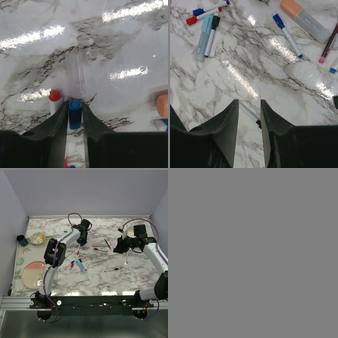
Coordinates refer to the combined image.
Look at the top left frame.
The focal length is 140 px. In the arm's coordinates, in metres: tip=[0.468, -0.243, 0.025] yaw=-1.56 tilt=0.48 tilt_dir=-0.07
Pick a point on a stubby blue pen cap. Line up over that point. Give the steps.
Stubby blue pen cap: pixel (75, 117)
Going straight down, the gripper lands at: (75, 106)
Error right in the picture ≈ 0.000 m
Error up in the picture ≈ -0.006 m
Picture right, in the arm's axes = (cos(yaw), sin(yaw)) = (cos(-1.56), sin(-1.56)) = (0.011, -1.000)
Picture up, in the arm's axes = (-sin(yaw), cos(yaw)) = (1.000, 0.011)
Move = error right × picture right + error up × picture up = 0.000 × (0.011, -1.000) + (-0.006) × (1.000, 0.011) = (-0.006, 0.000) m
New position = tip + move = (0.468, -0.243) + (-0.006, 0.000) = (0.462, -0.243) m
Length of the move = √((-0.006)² + 0.000²) = 0.006 m
Lined up before moving (within 0.02 m)? 0.006 < 0.02, so yes
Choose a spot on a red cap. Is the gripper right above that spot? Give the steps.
Red cap: pixel (54, 96)
Going straight down, the gripper lands at: (75, 106)
Error right in the picture ≈ -0.020 m
Error up in the picture ≈ 0.014 m
Picture right, in the arm's axes = (cos(yaw), sin(yaw)) = (cos(-1.56), sin(-1.56)) = (0.011, -1.000)
Picture up, in the arm's axes = (-sin(yaw), cos(yaw)) = (1.000, 0.011)
Move = error right × picture right + error up × picture up = -0.020 × (0.011, -1.000) + 0.014 × (1.000, 0.011) = (0.014, 0.020) m
New position = tip + move = (0.468, -0.243) + (0.014, 0.020) = (0.482, -0.223) m
Length of the move = √(0.014² + 0.020²) = 0.024 m
Lined up (within 0.02 m)? 0.024 ≥ 0.02, so no
